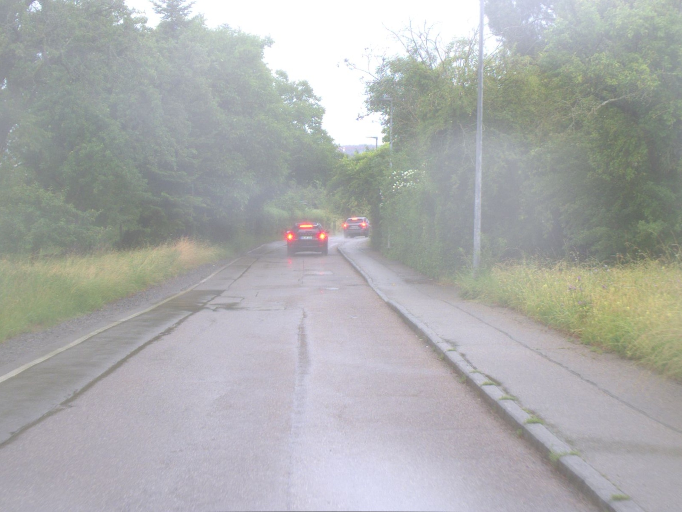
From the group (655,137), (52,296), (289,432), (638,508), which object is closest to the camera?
(638,508)

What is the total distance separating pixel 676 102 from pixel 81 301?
1140cm

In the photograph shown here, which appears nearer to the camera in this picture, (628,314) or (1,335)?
(628,314)

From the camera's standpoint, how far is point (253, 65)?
64.2 meters

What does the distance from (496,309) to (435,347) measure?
5152mm

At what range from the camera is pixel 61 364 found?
16932 mm

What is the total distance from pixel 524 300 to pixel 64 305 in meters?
7.86

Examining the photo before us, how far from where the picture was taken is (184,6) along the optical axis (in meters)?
60.9

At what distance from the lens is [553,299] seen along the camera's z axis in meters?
21.0

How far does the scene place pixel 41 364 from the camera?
16.8 m

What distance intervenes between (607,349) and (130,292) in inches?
742

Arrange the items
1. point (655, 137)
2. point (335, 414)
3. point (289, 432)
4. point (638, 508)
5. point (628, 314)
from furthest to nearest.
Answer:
point (655, 137) → point (628, 314) → point (335, 414) → point (289, 432) → point (638, 508)

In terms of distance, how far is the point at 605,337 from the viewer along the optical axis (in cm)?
1715

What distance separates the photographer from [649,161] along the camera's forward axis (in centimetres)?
2708

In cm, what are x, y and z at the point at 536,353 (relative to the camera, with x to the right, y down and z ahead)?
(222, 109, 1662)

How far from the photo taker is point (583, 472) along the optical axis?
343 inches

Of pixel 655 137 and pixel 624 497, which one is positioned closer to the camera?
pixel 624 497

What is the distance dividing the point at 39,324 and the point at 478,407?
1112 cm

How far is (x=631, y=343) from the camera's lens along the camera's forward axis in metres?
15.2

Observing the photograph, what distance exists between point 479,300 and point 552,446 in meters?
16.7

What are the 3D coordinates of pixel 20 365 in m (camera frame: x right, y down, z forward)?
(-3.70, 1.25, 16.86)

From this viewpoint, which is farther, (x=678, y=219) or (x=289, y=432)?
(x=678, y=219)

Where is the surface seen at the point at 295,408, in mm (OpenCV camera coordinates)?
(-401, 1336, 12874)
